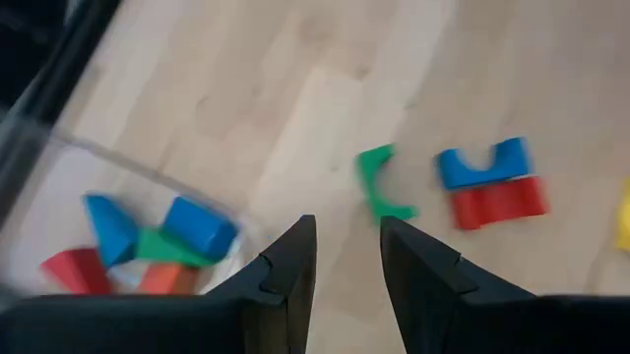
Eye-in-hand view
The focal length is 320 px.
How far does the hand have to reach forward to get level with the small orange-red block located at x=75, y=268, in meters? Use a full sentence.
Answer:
The approach-axis offset between the TCP and the small orange-red block located at x=75, y=268 is 0.116 meters.
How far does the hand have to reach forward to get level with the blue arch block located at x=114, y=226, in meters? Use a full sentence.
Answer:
The approach-axis offset between the TCP and the blue arch block located at x=114, y=226 is 0.126 meters.
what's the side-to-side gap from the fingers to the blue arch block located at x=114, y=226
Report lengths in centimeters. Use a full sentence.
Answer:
Compared with the fingertips, the blue arch block located at x=114, y=226 sits off to the side by 17.1 centimeters to the left.
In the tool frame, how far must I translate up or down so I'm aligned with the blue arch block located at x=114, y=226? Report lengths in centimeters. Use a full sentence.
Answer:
The up/down offset of the blue arch block located at x=114, y=226 from the tool axis, in the end effector's frame, is 6.4 centimeters down.
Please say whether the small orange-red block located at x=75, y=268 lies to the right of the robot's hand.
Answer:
no
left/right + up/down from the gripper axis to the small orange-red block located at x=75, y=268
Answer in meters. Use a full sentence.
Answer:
In the gripper's frame, pointing the fingers straight at the small orange-red block located at x=75, y=268 calls for a shift of 0.204 meters to the left and 0.097 meters down.
